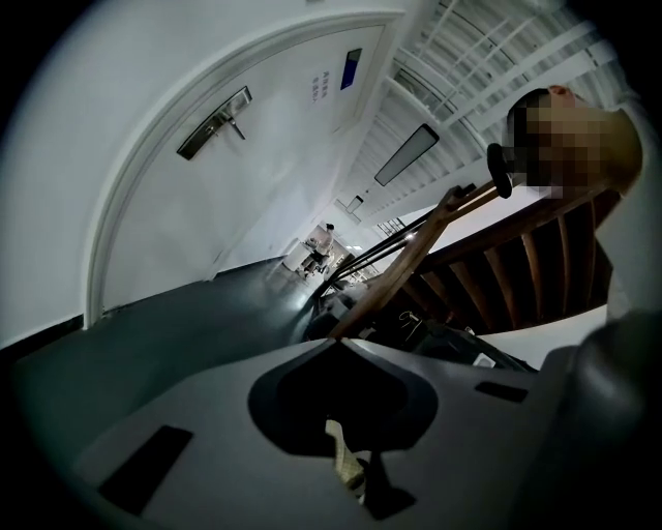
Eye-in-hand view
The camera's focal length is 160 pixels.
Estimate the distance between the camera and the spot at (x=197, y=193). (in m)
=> 0.53
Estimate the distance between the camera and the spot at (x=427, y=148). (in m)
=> 1.11
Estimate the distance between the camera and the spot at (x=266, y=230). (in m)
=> 1.70
